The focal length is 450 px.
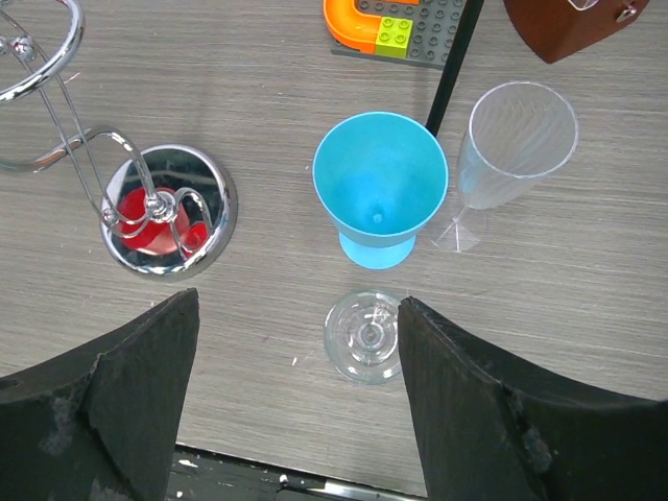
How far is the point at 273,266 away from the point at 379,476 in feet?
0.713

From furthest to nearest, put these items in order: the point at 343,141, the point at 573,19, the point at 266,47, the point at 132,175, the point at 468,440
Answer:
the point at 266,47, the point at 132,175, the point at 573,19, the point at 343,141, the point at 468,440

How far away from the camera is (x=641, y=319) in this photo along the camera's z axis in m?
0.417

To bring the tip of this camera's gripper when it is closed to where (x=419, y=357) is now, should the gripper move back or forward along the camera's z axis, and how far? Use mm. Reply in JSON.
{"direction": "back", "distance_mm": 26}

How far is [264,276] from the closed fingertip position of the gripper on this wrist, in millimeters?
307

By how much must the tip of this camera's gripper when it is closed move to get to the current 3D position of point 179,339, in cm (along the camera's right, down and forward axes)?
(-3.0, 0.8, -2.4)

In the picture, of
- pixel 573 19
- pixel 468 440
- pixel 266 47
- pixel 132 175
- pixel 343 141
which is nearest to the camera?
pixel 468 440

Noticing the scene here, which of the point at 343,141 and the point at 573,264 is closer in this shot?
the point at 343,141

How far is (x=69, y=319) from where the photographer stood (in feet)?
1.498

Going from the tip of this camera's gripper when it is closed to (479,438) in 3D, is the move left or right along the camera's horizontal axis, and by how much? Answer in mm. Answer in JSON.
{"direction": "right", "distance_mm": 40}

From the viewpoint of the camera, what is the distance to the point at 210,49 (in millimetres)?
504

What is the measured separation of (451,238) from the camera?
0.442 metres

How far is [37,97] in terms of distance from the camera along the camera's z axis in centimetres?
51.1

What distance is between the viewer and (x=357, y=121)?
295mm

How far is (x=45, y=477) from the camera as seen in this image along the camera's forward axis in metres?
0.061

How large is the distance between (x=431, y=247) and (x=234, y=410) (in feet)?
0.808

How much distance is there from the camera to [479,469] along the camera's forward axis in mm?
83

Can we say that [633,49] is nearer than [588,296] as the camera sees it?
No

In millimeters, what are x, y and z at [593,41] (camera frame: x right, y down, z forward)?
(252, -204, 454)

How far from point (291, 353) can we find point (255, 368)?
0.128 ft

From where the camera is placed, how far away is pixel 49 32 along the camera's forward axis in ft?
1.731

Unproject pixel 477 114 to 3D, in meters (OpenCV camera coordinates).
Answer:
(0.078, -0.075, 0.252)

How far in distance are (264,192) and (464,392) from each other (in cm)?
40.0

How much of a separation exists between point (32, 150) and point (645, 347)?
0.660 meters

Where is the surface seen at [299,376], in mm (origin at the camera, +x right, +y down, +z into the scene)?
(-34, 120, 429)

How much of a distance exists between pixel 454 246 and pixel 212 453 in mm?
304

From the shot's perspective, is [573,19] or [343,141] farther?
[573,19]
